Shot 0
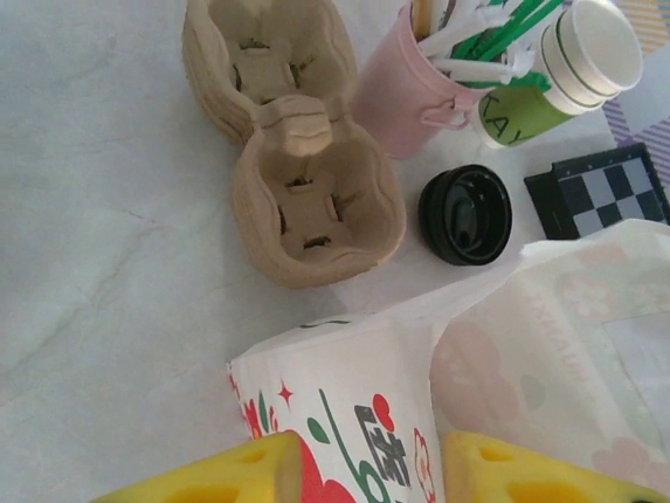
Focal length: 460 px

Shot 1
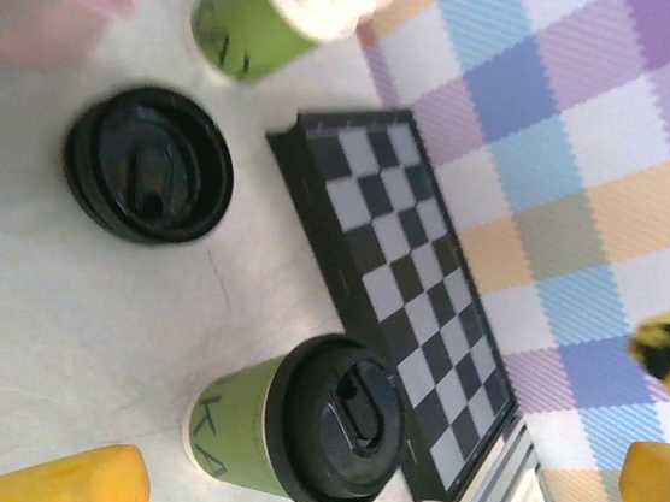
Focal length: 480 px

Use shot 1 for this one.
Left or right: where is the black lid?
Left.

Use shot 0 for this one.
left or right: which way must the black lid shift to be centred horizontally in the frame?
Left.

